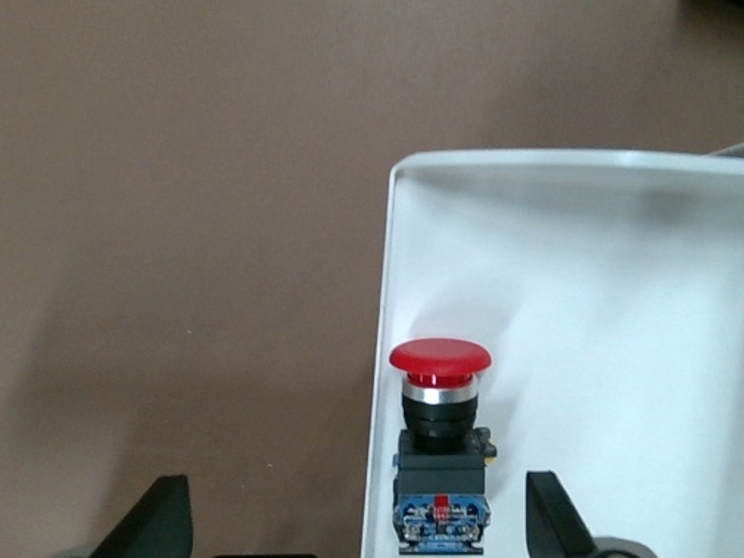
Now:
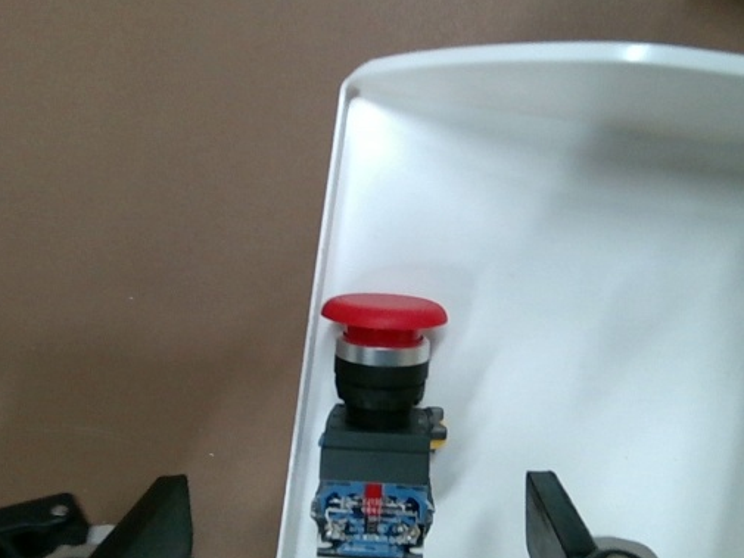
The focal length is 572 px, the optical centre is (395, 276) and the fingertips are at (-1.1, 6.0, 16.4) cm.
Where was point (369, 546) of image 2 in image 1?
[440, 544]
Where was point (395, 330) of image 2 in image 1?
[451, 375]
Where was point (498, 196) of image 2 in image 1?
[525, 253]
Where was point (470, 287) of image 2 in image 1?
[508, 329]
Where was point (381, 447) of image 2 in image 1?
[445, 467]
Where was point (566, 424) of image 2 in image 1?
[591, 434]
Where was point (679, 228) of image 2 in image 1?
[674, 268]
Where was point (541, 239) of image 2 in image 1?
[562, 282]
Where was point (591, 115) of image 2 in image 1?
[597, 187]
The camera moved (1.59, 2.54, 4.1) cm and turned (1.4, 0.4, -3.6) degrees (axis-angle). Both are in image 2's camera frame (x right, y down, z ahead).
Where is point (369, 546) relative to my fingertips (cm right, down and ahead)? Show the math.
In image 1: (440, 544)
Lens distortion: small
Corrected for the turn = (440, 544) rotated by (-1.4, -0.4, 3.6) degrees = (419, 563)
Shift in x = 419 − 369 = 50 px
Pixels from centre = 419 − 395 = 24 px
Depth = (focal length × move right − pixels from centre × move ahead) / shift = (572 × 1.59 − 24 × 4.1) / 50 = (909.48 − 98.4) / 50 = 811.08 / 50 = 16.2 cm
Right of the camera = (x − centre x) × depth / focal length = (369 − 395) × 16.2 / 572 = -0.7 cm
Down from the camera = (y − centre y) × depth / focal length = (546 − 276) × 16.2 / 572 = 7.6 cm
Offset = (right, down, depth) − fingertips = (-0.7, 7.6, 16.2) − (-1.1, 6.0, 16.4) = (0.4, 1.6, -0.2) cm
Between the fingers? maybe
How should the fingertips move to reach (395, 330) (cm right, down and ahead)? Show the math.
In image 1: (451, 375)
Lens distortion: small
Corrected for the turn = (451, 375) rotated by (-1.4, -0.4, 3.6) degrees = (440, 393)
Shift in y = 393 − 330 = 63 px
Pixels from centre = 393 − 276 = 117 px
Depth = (focal length × move down − pixels from centre × move ahead) / shift = (572 × 2.54 − 117 × 4.1) / 63 = (1452.88 − 479.7) / 63 = 973.18 / 63 = 15.4 cm
Right of the camera = (x − centre x) × depth / focal length = (395 − 395) × 15.4 / 572 = 0.0 cm
Down from the camera = (y − centre y) × depth / focal length = (330 − 276) × 15.4 / 572 = 1.5 cm
Offset = (right, down, depth) − fingertips = (0.0, 1.5, 15.4) − (-1.1, 6.0, 16.4) = (1.1, -4.5, -1.0) cm
Between the fingers? no
